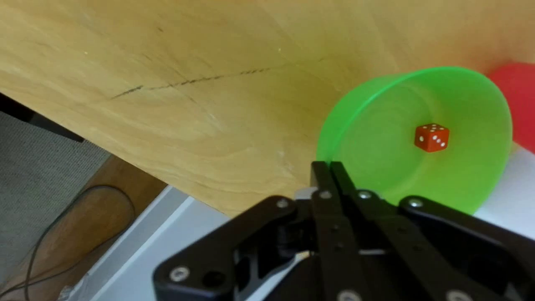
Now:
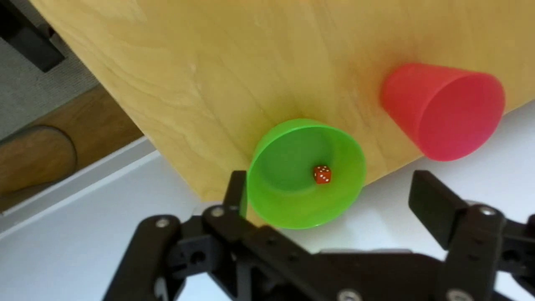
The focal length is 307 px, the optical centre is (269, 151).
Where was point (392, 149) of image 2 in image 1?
hidden
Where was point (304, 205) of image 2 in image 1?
hidden
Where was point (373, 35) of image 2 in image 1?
[459, 52]
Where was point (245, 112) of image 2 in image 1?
hidden
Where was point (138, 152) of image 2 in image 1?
hidden
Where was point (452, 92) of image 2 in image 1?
out of view
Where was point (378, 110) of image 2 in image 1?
hidden
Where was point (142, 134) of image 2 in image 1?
hidden
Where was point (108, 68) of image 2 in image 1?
[201, 184]
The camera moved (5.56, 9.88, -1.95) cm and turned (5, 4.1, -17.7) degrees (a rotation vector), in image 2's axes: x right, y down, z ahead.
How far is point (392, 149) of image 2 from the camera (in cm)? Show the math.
In image 1: hidden, so can't triangulate
Estimated depth: about 35.9 cm
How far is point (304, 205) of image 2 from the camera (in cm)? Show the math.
In image 1: hidden, so can't triangulate
Estimated depth: about 34.7 cm
